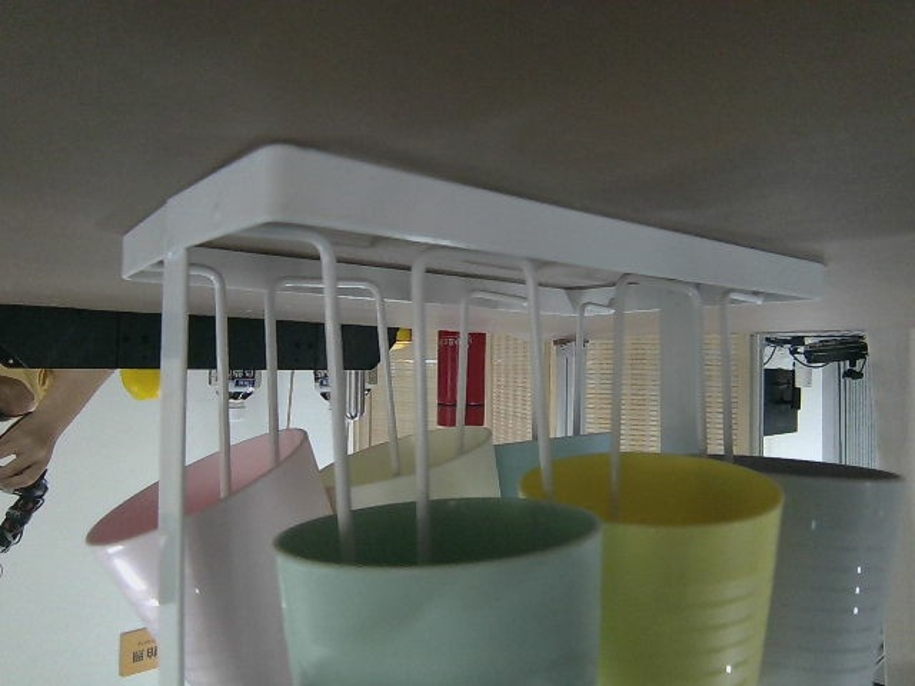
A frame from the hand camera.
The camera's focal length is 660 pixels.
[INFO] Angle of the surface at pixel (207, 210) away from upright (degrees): 1
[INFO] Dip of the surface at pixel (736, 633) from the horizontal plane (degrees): 83
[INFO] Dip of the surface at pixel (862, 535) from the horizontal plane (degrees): 83
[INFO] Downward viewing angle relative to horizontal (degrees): 2
